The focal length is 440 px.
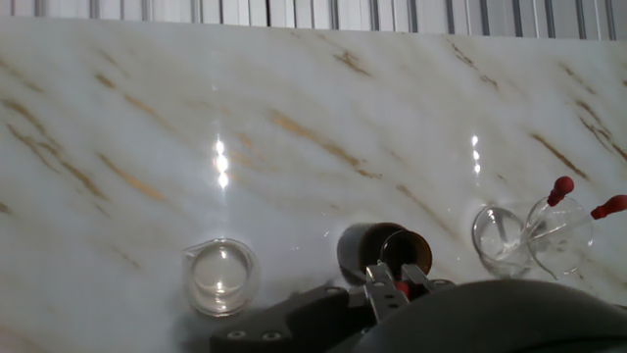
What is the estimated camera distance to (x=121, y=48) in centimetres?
40.9

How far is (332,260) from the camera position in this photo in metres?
0.437

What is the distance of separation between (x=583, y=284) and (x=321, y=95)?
365mm

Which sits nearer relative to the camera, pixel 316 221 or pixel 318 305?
pixel 318 305

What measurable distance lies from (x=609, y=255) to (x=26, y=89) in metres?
0.629

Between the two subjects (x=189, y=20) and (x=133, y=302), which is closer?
(x=133, y=302)

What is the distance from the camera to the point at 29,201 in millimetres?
378

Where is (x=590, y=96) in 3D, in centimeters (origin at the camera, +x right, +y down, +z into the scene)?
(32.4, -9.8, 53.3)

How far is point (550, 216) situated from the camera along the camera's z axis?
18.15 inches

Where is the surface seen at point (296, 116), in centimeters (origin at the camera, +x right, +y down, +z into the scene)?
(-2.3, -6.2, 44.3)

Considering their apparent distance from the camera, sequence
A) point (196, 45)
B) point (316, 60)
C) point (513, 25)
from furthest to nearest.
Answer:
point (513, 25), point (316, 60), point (196, 45)

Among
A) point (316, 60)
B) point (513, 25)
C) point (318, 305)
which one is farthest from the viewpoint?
point (513, 25)

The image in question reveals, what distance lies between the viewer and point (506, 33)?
51.6 cm

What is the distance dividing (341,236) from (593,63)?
381 millimetres

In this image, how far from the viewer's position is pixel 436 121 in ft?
1.578

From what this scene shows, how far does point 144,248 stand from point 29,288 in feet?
0.311

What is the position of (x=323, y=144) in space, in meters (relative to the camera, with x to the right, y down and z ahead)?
(0.004, -0.034, 0.447)

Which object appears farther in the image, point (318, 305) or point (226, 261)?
point (226, 261)

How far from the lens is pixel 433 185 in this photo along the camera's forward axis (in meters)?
0.472

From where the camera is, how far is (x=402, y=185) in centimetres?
46.3

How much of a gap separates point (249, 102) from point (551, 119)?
348 mm

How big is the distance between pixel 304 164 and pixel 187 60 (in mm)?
149

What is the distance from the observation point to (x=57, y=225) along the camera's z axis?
38.1cm
